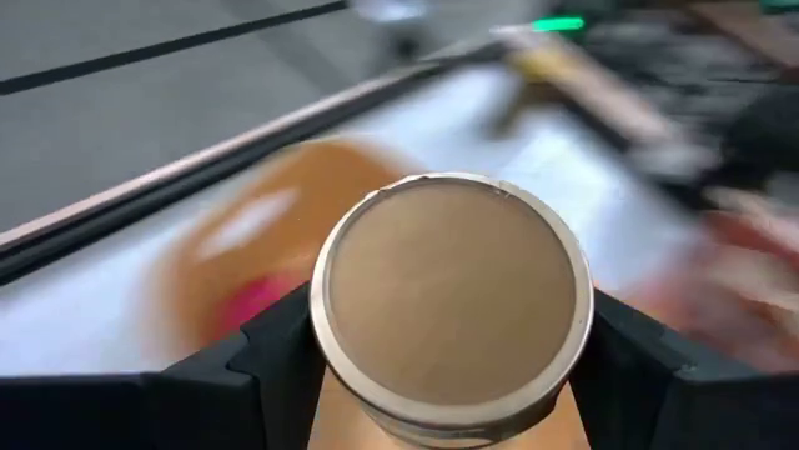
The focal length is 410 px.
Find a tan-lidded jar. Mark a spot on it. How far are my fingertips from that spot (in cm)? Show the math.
Where the fingertips would meet: pixel (440, 299), depth ≈ 11.0 cm
Tan-lidded jar: pixel (453, 291), depth ≈ 8.2 cm
Ahead = object depth − fingertip depth = 8.2 − 11.0 = -2.8 cm
Right of the fingertips ≈ 0.0 cm
Down from the fingertips ≈ -0.6 cm
Distance = √(ahead² + right² + down²) = √((-2.8)² + 0.0² + (-0.6)²) = 2.9 cm
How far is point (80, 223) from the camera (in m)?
0.315
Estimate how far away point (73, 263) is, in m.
0.308
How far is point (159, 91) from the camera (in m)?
1.385
